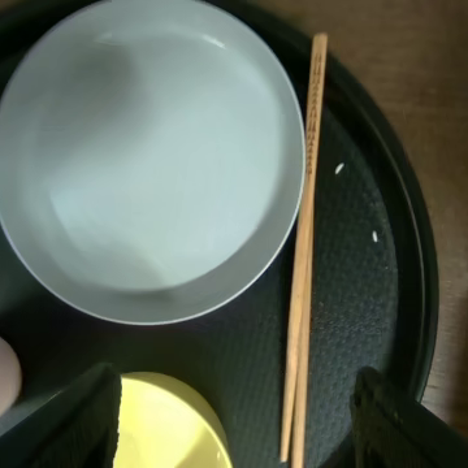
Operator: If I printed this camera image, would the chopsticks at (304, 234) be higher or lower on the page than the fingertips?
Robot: Higher.
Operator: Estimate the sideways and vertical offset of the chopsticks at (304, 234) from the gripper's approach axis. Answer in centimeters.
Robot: 3.9 cm to the right, 2.6 cm down.
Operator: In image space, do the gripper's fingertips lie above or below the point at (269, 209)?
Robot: Below.
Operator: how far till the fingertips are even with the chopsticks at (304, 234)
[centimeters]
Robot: 14.0 cm.
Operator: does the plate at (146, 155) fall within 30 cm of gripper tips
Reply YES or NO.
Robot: YES.
